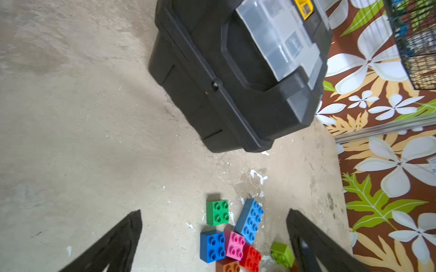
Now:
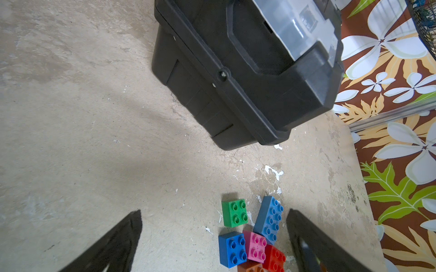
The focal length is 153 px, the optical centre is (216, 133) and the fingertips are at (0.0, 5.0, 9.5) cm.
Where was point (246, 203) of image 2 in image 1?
[230, 204]
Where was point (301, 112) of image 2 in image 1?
[282, 127]
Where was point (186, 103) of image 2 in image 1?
[179, 105]
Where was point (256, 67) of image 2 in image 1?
[245, 81]
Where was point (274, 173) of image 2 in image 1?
[258, 177]
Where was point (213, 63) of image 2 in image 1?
[206, 73]
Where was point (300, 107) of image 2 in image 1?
[281, 122]
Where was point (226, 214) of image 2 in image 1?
[209, 213]
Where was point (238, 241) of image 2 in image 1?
[218, 238]
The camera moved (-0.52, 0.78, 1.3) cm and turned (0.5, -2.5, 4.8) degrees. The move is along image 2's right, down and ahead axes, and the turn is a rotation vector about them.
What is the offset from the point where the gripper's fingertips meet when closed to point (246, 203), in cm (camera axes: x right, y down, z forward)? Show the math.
Same point in image 1: (230, 204)
Lens distortion: small
Without the rotation = (230, 204) rotated by (-0.5, 2.5, -4.8) degrees = (243, 204)
Shift in x = 243 - 246 = -3 px, too small to triangulate
Estimated depth ≈ 26.3 cm
Right of the camera ≈ 5.2 cm
Down from the camera ≈ 11.4 cm
Offset = (right, down, depth) - fingertips = (5.2, 11.4, 26.3) - (0.0, 5.0, 9.5) = (5.2, 6.4, 16.8) cm
Between the fingers? no
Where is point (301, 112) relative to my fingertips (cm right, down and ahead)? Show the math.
Same point in image 1: (282, 127)
Lens distortion: small
Without the rotation = (282, 127) rotated by (-0.5, 2.5, -4.8) degrees = (289, 122)
Shift in x = 289 - 301 = -12 px
Pixels from centre = 289 - 216 = 73 px
Depth = (focal length * move right - pixels from centre * move ahead) / shift = (153 * (-0.52) - 73 * 1.3) / (-12) = (-79.56 - 94.9) / (-12) = -174.46 / (-12) = 14.5 cm
Right of the camera ≈ 8.1 cm
Down from the camera ≈ -1.8 cm
Offset = (right, down, depth) - fingertips = (8.1, -1.8, 14.5) - (0.0, 5.0, 9.5) = (8.1, -6.8, 5.0) cm
Between the fingers? no
